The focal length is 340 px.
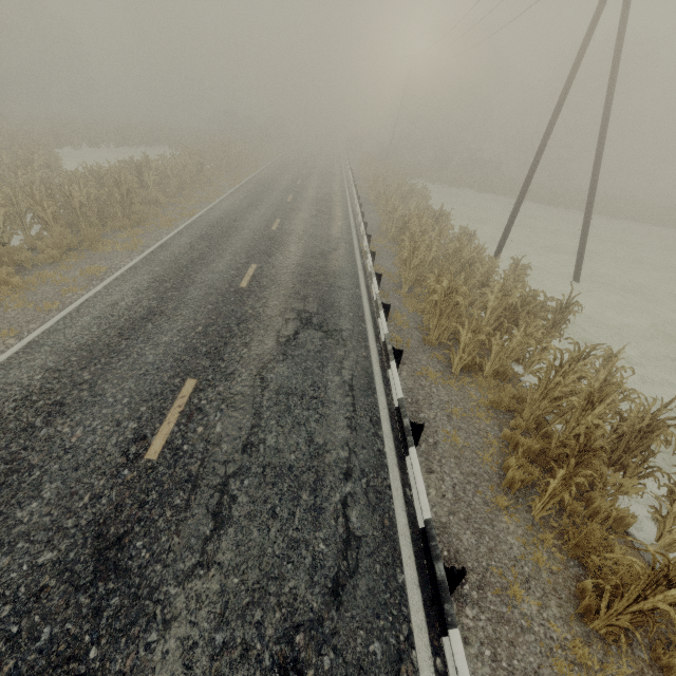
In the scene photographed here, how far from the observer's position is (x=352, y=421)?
6.05m

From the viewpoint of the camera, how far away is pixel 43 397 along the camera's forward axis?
5.62 metres

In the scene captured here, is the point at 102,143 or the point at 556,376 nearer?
the point at 556,376

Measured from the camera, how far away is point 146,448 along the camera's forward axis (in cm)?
500

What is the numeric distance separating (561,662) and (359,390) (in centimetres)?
447

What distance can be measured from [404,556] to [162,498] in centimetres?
322

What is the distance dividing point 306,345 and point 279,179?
21.5 m

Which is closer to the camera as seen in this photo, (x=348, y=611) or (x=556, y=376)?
(x=348, y=611)

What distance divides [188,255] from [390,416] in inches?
350

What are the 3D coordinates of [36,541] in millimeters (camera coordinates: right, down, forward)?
(-3436, 2317, 3852)

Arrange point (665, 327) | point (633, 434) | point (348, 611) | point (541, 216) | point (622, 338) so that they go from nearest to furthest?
point (348, 611)
point (633, 434)
point (622, 338)
point (665, 327)
point (541, 216)

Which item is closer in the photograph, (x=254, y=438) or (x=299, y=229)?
(x=254, y=438)

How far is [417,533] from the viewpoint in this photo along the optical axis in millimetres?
4660

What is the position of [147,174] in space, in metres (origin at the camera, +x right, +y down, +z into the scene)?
(-9.23, -7.90, 16.36)

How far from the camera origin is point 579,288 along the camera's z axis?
15953 mm

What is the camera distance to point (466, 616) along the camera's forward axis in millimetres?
3980

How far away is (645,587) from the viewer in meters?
3.74

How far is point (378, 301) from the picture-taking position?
8.52m

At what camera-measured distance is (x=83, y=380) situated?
602 centimetres

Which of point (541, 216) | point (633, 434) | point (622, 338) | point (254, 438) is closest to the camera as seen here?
point (254, 438)
